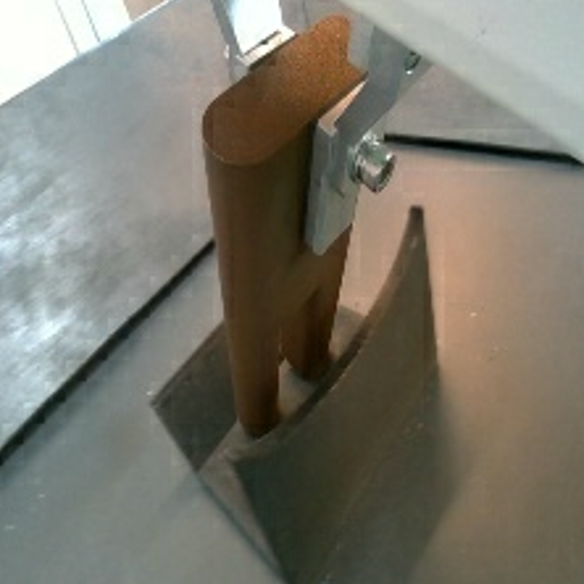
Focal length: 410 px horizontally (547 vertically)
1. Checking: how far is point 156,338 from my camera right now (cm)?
Approximately 32.8 cm
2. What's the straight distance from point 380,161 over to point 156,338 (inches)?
Approximately 10.0 in
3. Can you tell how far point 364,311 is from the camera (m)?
Approximately 0.275 m
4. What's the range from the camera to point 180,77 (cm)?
Approximately 41.5 cm
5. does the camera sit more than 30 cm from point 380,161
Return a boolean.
False
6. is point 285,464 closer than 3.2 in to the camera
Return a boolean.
False
